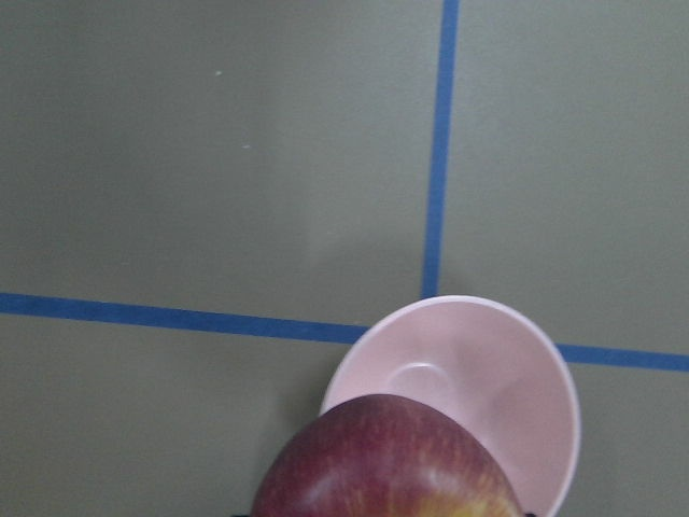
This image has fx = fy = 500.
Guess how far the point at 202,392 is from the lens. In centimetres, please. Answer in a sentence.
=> Relative to the camera, the point at 202,392 sits at a depth of 26.4 cm.
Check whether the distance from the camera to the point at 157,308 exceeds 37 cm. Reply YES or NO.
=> NO
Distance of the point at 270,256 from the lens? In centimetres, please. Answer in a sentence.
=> The distance between the camera and the point at 270,256 comes out to 27.4 cm.
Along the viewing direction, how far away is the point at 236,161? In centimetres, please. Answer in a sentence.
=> The photo places the point at 236,161 at a depth of 27.5 cm.
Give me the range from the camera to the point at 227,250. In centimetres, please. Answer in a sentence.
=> The range from the camera to the point at 227,250 is 27.0 cm.
